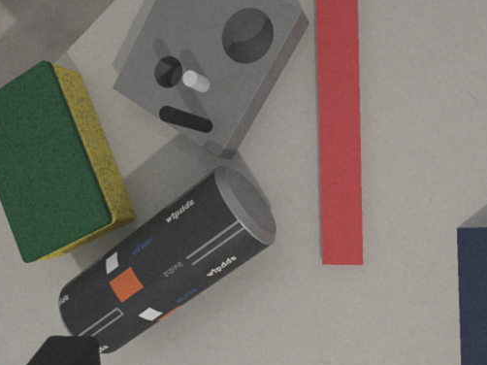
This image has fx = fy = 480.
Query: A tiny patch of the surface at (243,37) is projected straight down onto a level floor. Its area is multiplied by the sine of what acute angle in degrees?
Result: 90
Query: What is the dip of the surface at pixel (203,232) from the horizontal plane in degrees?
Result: 6
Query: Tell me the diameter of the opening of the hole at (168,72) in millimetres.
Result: 19
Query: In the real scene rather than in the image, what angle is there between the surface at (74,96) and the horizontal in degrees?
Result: 90
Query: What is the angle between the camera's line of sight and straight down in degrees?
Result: 19
